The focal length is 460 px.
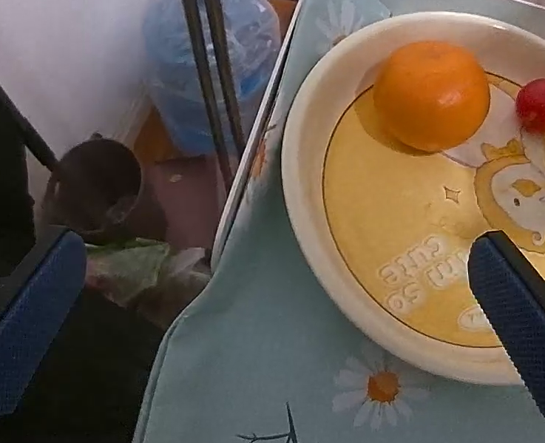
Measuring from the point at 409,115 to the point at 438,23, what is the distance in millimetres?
76

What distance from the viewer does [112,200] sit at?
2.877ft

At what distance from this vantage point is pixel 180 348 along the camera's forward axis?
172mm

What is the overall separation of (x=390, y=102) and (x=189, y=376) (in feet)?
0.483

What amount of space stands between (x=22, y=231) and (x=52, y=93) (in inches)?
14.84

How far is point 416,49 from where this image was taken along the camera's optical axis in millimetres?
196

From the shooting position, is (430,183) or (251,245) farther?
(430,183)

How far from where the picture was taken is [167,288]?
686 mm

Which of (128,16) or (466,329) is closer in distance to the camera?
(466,329)

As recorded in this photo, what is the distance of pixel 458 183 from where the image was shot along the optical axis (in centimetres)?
21.7

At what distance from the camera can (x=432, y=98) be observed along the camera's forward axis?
18.9cm

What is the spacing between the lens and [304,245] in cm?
17.4

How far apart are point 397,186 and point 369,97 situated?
52mm

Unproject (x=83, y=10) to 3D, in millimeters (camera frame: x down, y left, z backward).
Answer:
(-367, 352, -718)

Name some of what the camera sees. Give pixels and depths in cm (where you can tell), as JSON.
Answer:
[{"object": "dark bucket", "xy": [98, 182], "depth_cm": 83.2}, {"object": "small red fruit", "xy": [539, 106], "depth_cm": 21.0}, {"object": "blue water jug", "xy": [250, 33]}]

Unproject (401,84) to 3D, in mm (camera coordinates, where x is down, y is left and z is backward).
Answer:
(-60, -59, -193)

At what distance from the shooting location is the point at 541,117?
21.2 centimetres

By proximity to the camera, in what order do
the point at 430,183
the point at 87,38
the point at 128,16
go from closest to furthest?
the point at 430,183 < the point at 87,38 < the point at 128,16
